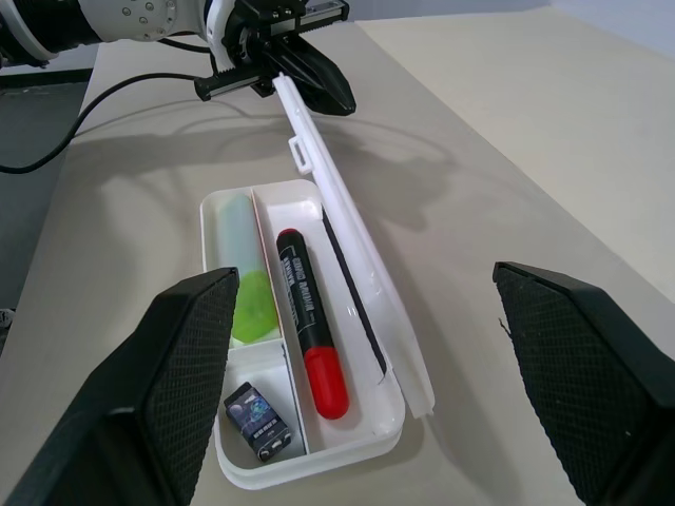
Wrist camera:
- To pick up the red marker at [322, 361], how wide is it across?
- about 0.016 m
